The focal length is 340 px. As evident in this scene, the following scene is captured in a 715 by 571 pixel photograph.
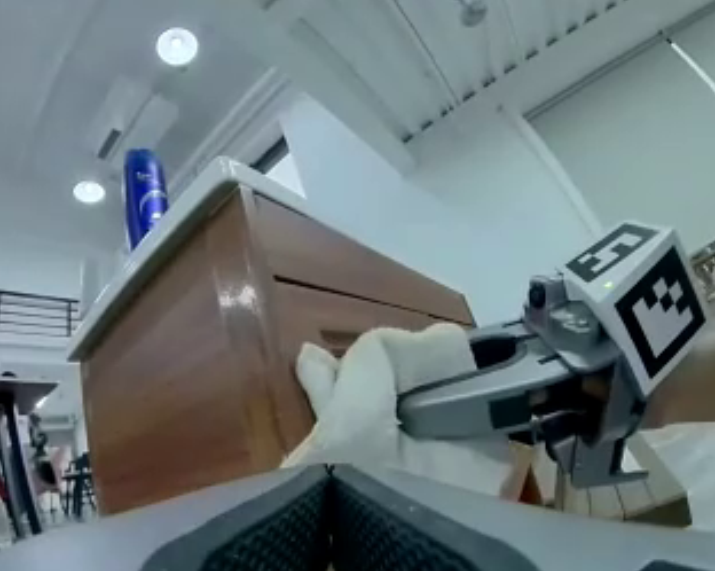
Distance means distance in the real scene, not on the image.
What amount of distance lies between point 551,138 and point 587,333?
416.8 cm

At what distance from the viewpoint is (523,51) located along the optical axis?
3389 mm

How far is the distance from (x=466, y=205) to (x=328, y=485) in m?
3.83

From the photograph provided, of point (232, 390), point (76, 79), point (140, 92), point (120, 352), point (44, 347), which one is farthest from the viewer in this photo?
point (44, 347)

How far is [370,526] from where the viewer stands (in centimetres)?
8.4

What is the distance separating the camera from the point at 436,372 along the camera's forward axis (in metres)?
0.22

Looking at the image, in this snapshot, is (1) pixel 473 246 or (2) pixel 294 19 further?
(1) pixel 473 246

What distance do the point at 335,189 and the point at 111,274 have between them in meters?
4.01

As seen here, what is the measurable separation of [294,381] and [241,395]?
0.04 meters

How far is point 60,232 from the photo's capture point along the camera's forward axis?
16.226ft

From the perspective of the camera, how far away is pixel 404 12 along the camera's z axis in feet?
8.67

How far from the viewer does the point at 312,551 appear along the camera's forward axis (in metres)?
0.09

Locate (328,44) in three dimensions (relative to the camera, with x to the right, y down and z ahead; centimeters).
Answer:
(-22.7, -218.6, 277.0)

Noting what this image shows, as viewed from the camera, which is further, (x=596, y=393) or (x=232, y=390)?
(x=232, y=390)

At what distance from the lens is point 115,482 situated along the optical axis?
12.89 inches

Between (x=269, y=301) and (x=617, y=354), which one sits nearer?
(x=617, y=354)

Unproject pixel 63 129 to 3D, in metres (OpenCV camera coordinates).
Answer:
(-3.919, -2.172, 3.505)

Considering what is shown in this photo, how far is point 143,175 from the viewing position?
0.41m

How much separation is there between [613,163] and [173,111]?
537.1cm

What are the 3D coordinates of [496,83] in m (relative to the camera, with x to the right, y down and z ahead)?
(1.664, -2.391, 3.671)

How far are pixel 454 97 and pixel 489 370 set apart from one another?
4374 mm

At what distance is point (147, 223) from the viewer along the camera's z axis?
37.7 cm

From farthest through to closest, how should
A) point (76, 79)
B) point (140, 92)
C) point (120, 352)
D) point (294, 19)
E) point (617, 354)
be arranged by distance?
point (140, 92) → point (76, 79) → point (294, 19) → point (120, 352) → point (617, 354)
